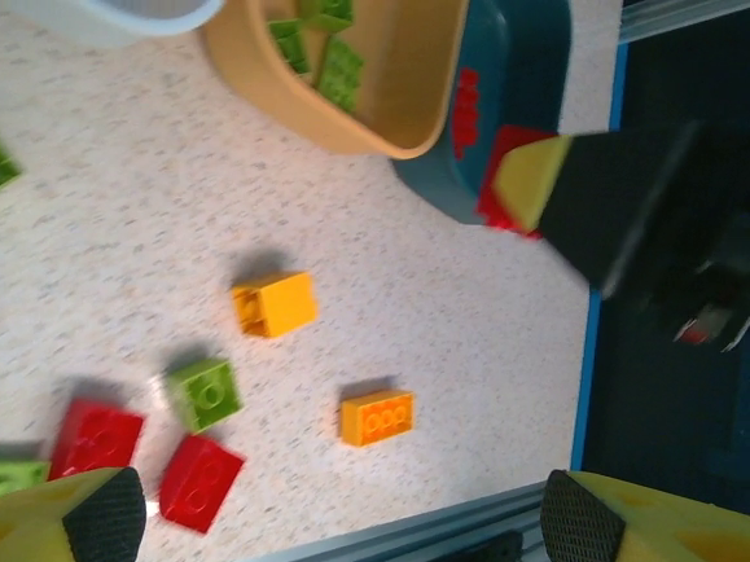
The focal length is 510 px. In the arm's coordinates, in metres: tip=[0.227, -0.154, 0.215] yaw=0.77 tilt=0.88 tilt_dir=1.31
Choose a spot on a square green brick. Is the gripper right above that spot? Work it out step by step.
Square green brick: pixel (201, 387)
Going straight down, the gripper lands at: (34, 363)
Gap right in the image ≈ 0.076 m
Gap up in the image ≈ -0.021 m
Image right, in the arm's axes = (cos(yaw), sin(yaw)) = (cos(0.77), sin(0.77)) = (0.718, 0.696)
Image up, in the arm's axes = (-sin(yaw), cos(yaw)) = (-0.696, 0.718)
Move = gap right × image right + gap up × image up = 0.076 × (0.718, 0.696) + (-0.021) × (-0.696, 0.718) = (0.069, 0.038) m
Goal = tip + move = (0.227, -0.154) + (0.069, 0.038) = (0.296, -0.116) m
Length of the move = √(0.069² + 0.038²) = 0.079 m
Lined up (within 0.02 m)? 0.079 ≥ 0.02, so no
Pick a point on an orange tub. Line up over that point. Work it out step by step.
Orange tub: pixel (406, 39)
Going straight down, the gripper lands at: (34, 363)
Gap right in the image ≈ 0.241 m
Gap up in the image ≈ 0.214 m
Image right, in the arm's axes = (cos(yaw), sin(yaw)) = (cos(0.77), sin(0.77)) = (0.718, 0.696)
Image up, in the arm's axes = (-sin(yaw), cos(yaw)) = (-0.696, 0.718)
Move = gap right × image right + gap up × image up = 0.241 × (0.718, 0.696) + 0.214 × (-0.696, 0.718) = (0.024, 0.321) m
Goal = tip + move = (0.227, -0.154) + (0.024, 0.321) = (0.251, 0.167) m
Length of the move = √(0.024² + 0.321²) = 0.322 m
Lined up already (within 0.02 m)? 0.322 ≥ 0.02, so no
